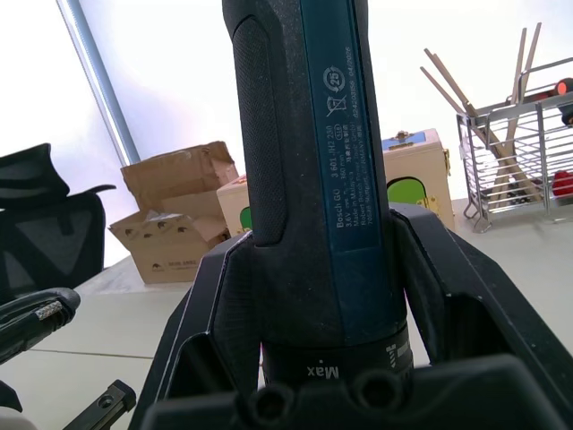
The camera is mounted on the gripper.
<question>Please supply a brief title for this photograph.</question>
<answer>Dark Tool Held in Black Gripper</answer>
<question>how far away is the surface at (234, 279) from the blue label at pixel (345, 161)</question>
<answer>3.5 centimetres</answer>
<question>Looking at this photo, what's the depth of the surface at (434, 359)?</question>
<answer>6.7 centimetres</answer>
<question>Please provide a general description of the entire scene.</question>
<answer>A dark tool with a printed label is held upright between the black jaws of a gripper in the foreground. Behind it, a cardboard box, light-coloured boxes with green markings and a wire basket holding wooden sticks rest on a pale surface. Part of a black mesh chair is visible at the left, against a bright background.</answer>
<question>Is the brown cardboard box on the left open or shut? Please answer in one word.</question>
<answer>Open</answer>
